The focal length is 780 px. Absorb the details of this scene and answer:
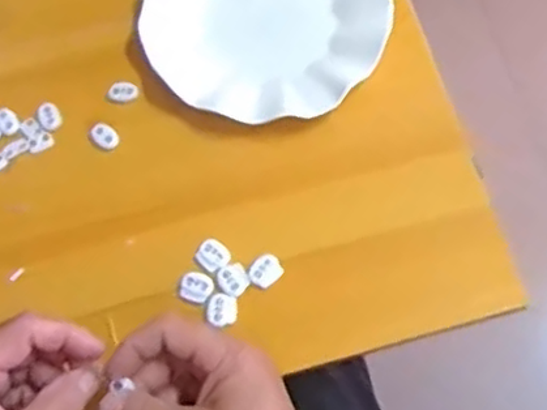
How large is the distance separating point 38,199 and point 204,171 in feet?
0.390

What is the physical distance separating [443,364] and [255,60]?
933 millimetres

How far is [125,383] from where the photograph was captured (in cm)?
44.7

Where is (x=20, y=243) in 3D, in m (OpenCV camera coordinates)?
(-0.175, 0.026, 0.555)

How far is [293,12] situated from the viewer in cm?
60.5

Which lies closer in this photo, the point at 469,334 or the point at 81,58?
the point at 81,58

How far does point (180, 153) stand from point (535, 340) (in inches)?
37.38

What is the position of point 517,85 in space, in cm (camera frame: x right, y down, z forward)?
(42.4, -20.8, 133.7)

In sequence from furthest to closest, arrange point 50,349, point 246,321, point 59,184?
1. point 59,184
2. point 246,321
3. point 50,349

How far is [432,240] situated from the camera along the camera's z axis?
1.763 feet

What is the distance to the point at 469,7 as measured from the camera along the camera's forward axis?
1.357m

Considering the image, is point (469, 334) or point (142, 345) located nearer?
point (142, 345)

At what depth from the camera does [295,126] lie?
559mm

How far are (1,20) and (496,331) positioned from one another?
100.6cm

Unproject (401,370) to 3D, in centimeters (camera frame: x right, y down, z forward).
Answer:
(22.7, 29.2, 138.3)

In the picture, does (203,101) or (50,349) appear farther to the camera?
(203,101)

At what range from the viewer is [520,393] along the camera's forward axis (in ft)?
4.353

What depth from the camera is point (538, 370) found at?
1318mm

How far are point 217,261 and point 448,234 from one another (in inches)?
6.28

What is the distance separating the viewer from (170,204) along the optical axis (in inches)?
22.00

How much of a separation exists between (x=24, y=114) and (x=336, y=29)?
0.790 feet

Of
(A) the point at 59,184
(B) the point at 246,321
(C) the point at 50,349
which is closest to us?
(C) the point at 50,349

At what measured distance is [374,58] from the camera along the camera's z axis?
568 mm
